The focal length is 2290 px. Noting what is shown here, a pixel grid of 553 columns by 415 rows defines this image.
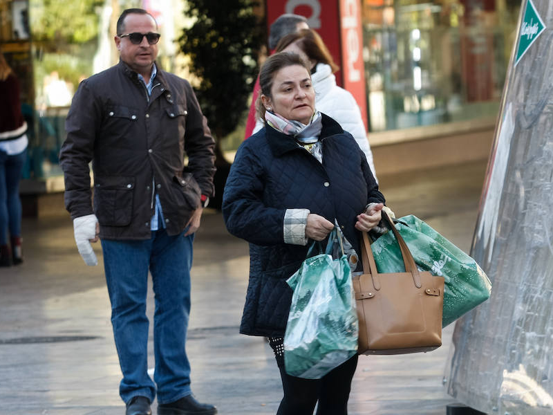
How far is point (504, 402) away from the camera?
376 inches

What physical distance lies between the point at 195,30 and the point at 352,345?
70.0 feet

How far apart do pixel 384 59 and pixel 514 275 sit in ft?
92.8

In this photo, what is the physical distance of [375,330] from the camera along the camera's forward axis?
730 cm

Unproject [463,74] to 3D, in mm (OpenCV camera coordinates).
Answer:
(3466, -2467, 42389)

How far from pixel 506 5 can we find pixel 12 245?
2477 cm

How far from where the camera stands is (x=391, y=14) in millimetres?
38164

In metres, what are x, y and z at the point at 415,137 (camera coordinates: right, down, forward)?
(2.39, -1.20, 39.20)

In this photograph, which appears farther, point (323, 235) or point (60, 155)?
point (60, 155)

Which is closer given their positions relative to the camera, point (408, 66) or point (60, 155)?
point (60, 155)

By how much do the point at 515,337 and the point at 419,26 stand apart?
30.5 m

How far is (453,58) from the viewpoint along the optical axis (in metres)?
41.8

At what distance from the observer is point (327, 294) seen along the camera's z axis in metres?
7.27

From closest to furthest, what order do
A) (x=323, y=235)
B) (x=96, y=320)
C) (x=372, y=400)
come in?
(x=323, y=235) < (x=372, y=400) < (x=96, y=320)

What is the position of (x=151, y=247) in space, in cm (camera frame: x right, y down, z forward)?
(-59, 19, 1079)

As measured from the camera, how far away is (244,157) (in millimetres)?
8023

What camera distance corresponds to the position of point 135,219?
413 inches

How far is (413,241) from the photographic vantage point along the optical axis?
7803mm

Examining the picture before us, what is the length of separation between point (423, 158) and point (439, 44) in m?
2.29

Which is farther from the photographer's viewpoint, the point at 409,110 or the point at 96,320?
the point at 409,110

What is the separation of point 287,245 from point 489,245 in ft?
7.46

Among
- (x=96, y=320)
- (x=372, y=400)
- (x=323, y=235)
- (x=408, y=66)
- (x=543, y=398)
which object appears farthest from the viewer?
(x=408, y=66)

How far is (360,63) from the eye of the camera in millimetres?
21597
